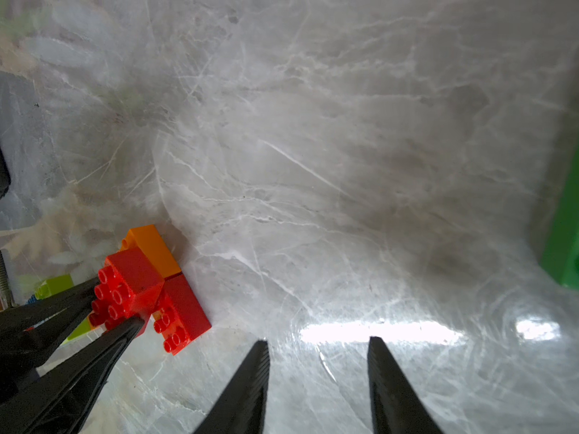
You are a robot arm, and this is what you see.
The depth of the red block at column 183, row 323 is 18.4 centimeters.
The left-right offset of the red block at column 183, row 323 with respect to the end effector is 9.8 centimeters to the left.
